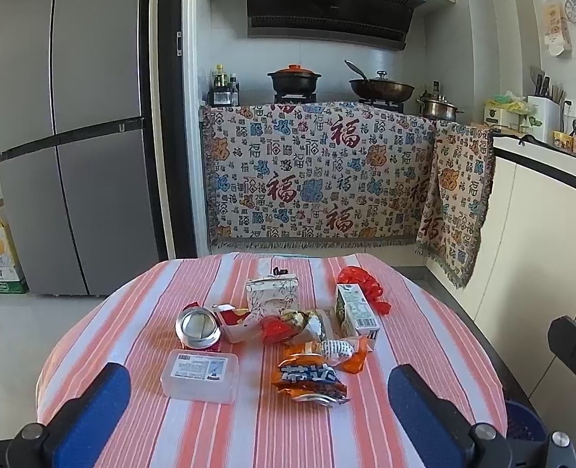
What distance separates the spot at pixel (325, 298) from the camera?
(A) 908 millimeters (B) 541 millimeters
B
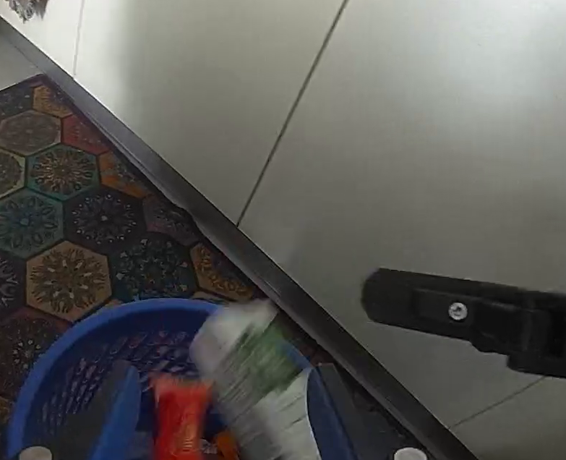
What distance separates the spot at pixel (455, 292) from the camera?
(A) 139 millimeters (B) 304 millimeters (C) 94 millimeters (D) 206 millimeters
A
